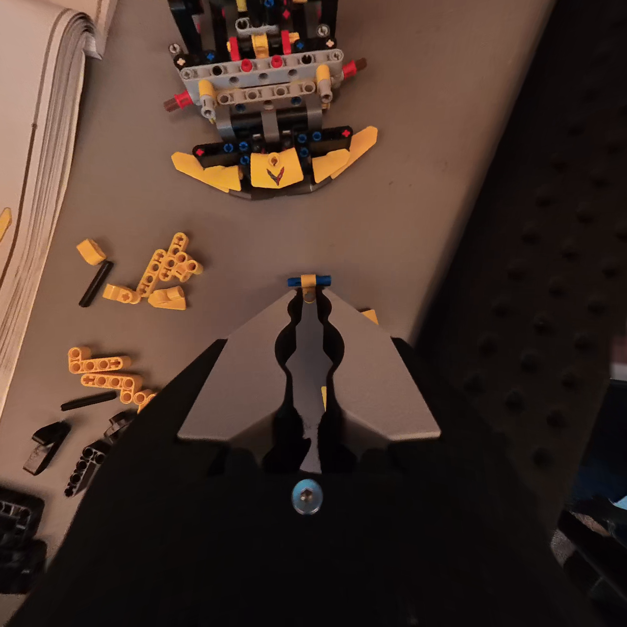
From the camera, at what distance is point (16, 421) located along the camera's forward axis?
16.1 cm

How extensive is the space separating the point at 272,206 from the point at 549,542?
23.8 cm

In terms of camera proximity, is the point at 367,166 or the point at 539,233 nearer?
the point at 539,233

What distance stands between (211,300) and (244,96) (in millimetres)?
119

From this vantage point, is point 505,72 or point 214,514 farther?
point 505,72

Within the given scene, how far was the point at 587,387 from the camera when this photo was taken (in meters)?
0.139

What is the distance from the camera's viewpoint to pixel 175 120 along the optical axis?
0.167 meters

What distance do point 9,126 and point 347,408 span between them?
24.7 centimetres

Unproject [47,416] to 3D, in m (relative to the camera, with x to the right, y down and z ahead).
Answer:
(-0.163, 0.063, 0.161)

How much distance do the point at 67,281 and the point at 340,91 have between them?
210mm

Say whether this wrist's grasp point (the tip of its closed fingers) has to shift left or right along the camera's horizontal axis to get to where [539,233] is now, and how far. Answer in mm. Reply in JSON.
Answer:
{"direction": "right", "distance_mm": 122}

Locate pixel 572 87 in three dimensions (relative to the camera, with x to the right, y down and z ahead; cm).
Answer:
(14.4, -12.6, 14.6)

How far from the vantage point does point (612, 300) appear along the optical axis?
0.462 ft

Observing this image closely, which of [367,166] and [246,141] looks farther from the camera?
[367,166]

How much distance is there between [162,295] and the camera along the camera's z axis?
0.156 metres

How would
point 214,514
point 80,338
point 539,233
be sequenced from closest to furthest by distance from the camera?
point 214,514 < point 539,233 < point 80,338

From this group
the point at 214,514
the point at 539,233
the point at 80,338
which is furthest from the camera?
the point at 80,338

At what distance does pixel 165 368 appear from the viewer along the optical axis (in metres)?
0.162

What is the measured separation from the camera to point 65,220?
166mm

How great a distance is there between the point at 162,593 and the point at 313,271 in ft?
0.472

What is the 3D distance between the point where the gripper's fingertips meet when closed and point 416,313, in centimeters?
6.6

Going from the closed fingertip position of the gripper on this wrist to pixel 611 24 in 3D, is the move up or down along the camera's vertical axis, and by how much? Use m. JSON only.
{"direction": "up", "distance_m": 0.146}

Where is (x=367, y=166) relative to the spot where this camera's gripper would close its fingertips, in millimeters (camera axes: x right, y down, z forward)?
(34, -78, 13)

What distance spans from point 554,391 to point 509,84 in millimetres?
189

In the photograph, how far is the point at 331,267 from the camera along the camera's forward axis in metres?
0.164

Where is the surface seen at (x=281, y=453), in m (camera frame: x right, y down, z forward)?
(-0.020, 0.085, 0.160)

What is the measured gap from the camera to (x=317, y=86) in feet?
0.493
